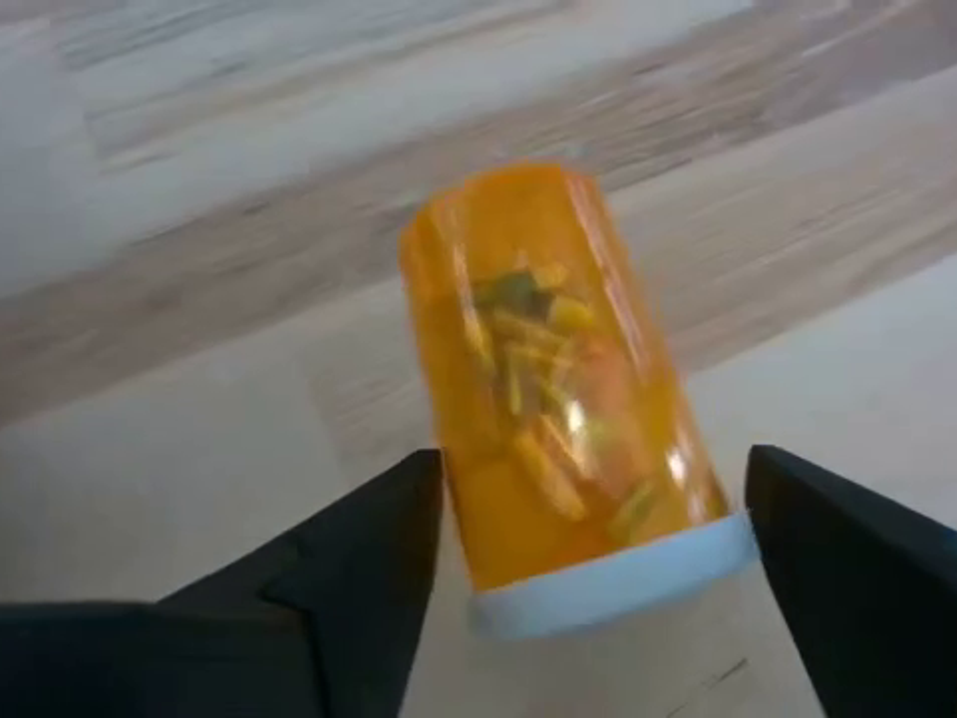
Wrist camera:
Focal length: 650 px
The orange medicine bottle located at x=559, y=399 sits 1 inch from the gripper's fingertips.
